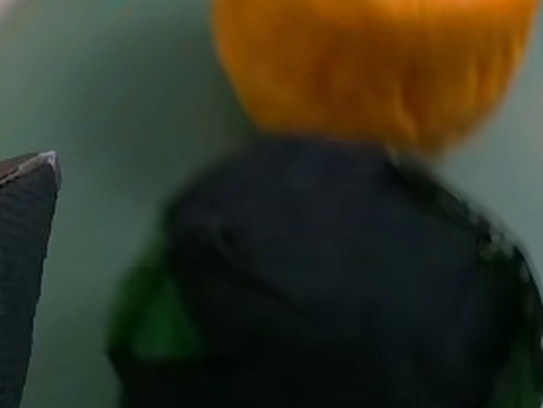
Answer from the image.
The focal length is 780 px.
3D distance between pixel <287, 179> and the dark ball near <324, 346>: 2.5 cm
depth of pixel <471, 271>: 10.2 cm
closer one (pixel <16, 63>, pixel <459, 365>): pixel <459, 365>
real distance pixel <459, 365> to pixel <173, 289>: 3.7 cm
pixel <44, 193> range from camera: 10.1 cm
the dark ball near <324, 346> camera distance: 9.5 cm
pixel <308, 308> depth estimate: 9.6 cm
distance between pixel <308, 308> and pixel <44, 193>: 3.7 cm
